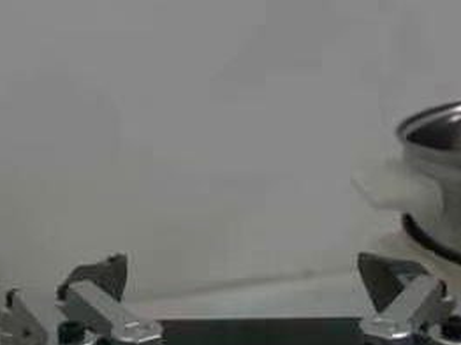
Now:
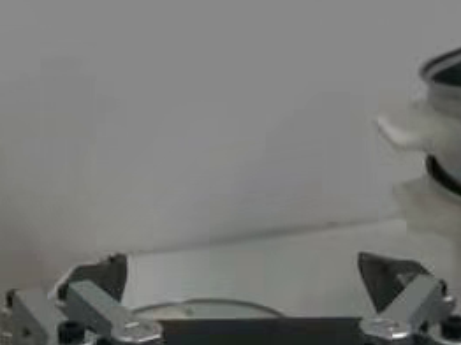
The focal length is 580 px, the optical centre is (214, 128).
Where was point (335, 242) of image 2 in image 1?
[310, 290]
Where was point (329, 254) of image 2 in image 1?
[306, 307]
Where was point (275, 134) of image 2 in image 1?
[253, 186]
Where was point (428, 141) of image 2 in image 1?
[404, 199]
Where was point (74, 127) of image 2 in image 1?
[53, 175]
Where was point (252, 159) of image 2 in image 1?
[230, 210]
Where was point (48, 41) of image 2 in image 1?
[30, 89]
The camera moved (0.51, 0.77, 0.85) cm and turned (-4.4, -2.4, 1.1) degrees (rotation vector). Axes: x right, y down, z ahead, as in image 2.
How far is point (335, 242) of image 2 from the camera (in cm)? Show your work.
In image 1: (310, 290)
Lens distortion: small
Without the rotation = (310, 290) rotated by (4.4, 2.4, -1.1) degrees = (336, 242)
Disparity in x = 336 - 335 = 1 px, too small to triangulate
Estimated depth ≈ 68.4 cm
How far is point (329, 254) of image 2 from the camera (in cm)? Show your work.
In image 1: (306, 307)
Lens distortion: small
Without the rotation = (306, 307) rotated by (4.4, 2.4, -1.1) degrees = (332, 258)
Disparity in y = 258 - 254 = 4 px, too small to triangulate
Estimated depth ≈ 65.6 cm
